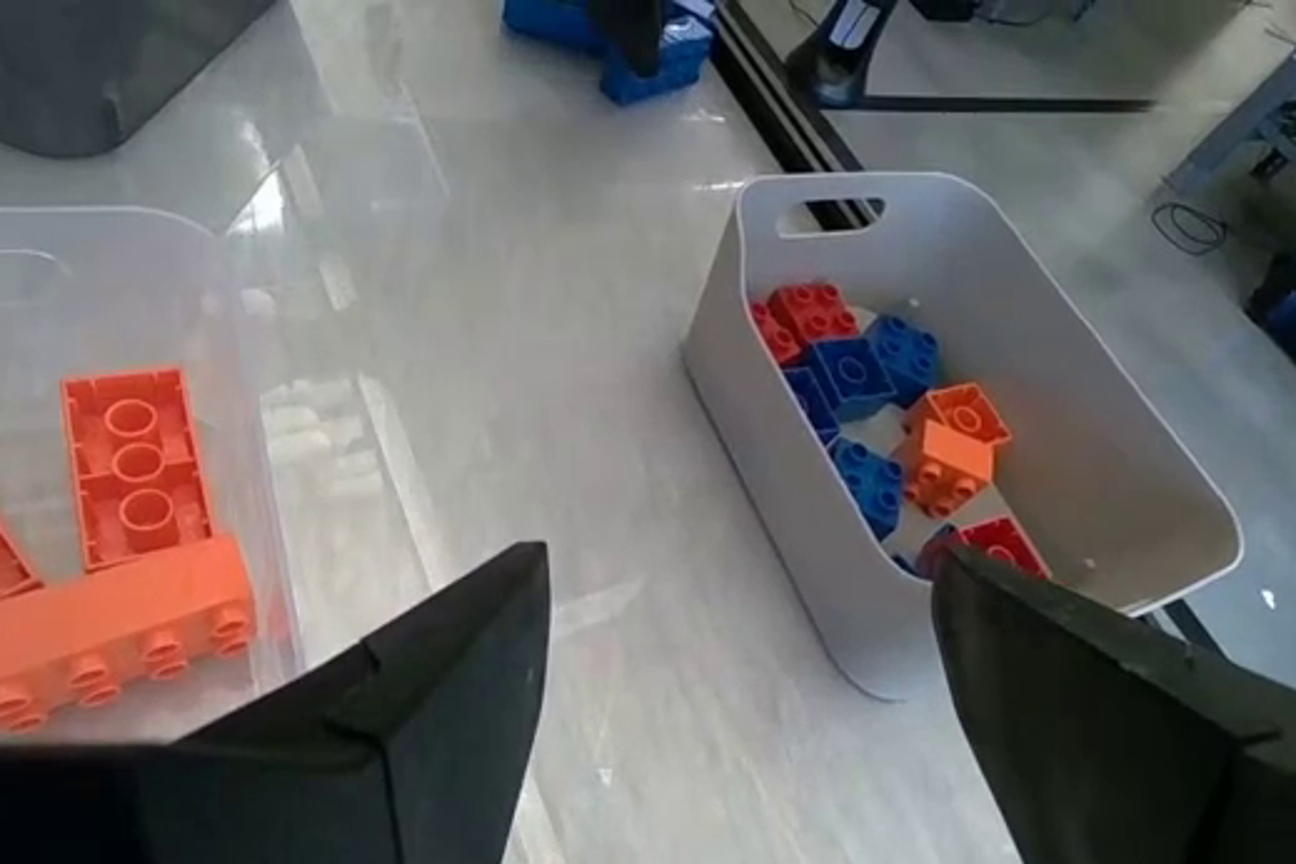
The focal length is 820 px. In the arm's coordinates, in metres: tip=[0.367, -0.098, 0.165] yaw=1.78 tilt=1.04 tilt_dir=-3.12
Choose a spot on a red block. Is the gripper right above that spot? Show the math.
Red block: pixel (128, 415)
Where the gripper would land: (528, 842)
Offset right in the image: about -0.131 m
Offset up in the image: about 0.093 m
Image right, in the arm's axes = (cos(yaw), sin(yaw)) = (cos(1.78), sin(1.78)) = (-0.208, 0.978)
Image up, in the arm's axes = (-sin(yaw), cos(yaw)) = (-0.978, -0.208)
Move = offset right * image right + offset up * image up = -0.131 * (-0.208, 0.978) + 0.093 * (-0.978, -0.208) = (-0.064, -0.147) m
Target = tip + move = (0.367, -0.098) + (-0.064, -0.147) = (0.303, -0.245) m
Length of the move = sqrt((-0.064)^2 + (-0.147)^2) = 0.160 m
Lined up (within 0.02 m)? 0.160 >= 0.02, so no
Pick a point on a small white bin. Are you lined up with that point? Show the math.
Small white bin: pixel (1122, 510)
Where the gripper would land: (528, 842)
Offset right in the image: about 0.218 m
Offset up in the image: about 0.126 m
Image right, in the arm's axes = (cos(yaw), sin(yaw)) = (cos(1.78), sin(1.78)) = (-0.208, 0.978)
Image up, in the arm's axes = (-sin(yaw), cos(yaw)) = (-0.978, -0.208)
Move = offset right * image right + offset up * image up = 0.218 * (-0.208, 0.978) + 0.126 * (-0.978, -0.208) = (-0.169, 0.187) m
Target = tip + move = (0.367, -0.098) + (-0.169, 0.187) = (0.198, 0.089) m
Length of the move = sqrt((-0.169)^2 + 0.187^2) = 0.252 m
Lined up (within 0.02 m)? 0.252 >= 0.02, so no
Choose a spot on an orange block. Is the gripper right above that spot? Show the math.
Orange block: pixel (46, 650)
Where the gripper would land: (528, 842)
Offset right in the image: about -0.122 m
Offset up in the image: about 0.024 m
Image right, in the arm's axes = (cos(yaw), sin(yaw)) = (cos(1.78), sin(1.78)) = (-0.208, 0.978)
Image up, in the arm's axes = (-sin(yaw), cos(yaw)) = (-0.978, -0.208)
Move = offset right * image right + offset up * image up = -0.122 * (-0.208, 0.978) + 0.024 * (-0.978, -0.208) = (0.002, -0.124) m
Target = tip + move = (0.367, -0.098) + (0.002, -0.124) = (0.369, -0.222) m
Length of the move = sqrt(0.002^2 + (-0.124)^2) = 0.124 m
Lined up (within 0.02 m)? 0.124 >= 0.02, so no
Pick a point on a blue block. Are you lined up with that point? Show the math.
Blue block: pixel (850, 373)
Where the gripper would land: (528, 842)
Offset right in the image: about 0.117 m
Offset up in the image: about 0.189 m
Image right, in the arm's axes = (cos(yaw), sin(yaw)) = (cos(1.78), sin(1.78)) = (-0.208, 0.978)
Image up, in the arm's axes = (-sin(yaw), cos(yaw)) = (-0.978, -0.208)
Move = offset right * image right + offset up * image up = 0.117 * (-0.208, 0.978) + 0.189 * (-0.978, -0.208) = (-0.209, 0.075) m
Target = tip + move = (0.367, -0.098) + (-0.209, 0.075) = (0.158, -0.023) m
Length of the move = sqrt((-0.209)^2 + 0.075^2) = 0.222 m
Lined up (within 0.02 m)? 0.222 >= 0.02, so no
